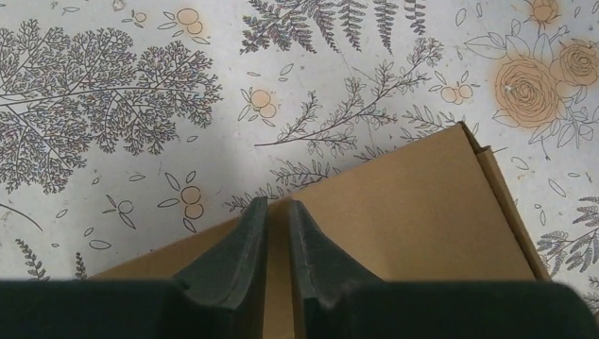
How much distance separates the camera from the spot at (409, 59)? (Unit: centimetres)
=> 22.9
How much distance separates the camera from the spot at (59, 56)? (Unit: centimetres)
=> 20.1
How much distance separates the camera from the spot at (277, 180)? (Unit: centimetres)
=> 20.7
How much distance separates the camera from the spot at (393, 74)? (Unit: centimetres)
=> 22.6
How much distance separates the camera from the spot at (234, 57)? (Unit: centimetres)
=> 21.4
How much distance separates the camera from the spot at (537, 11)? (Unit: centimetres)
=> 24.6
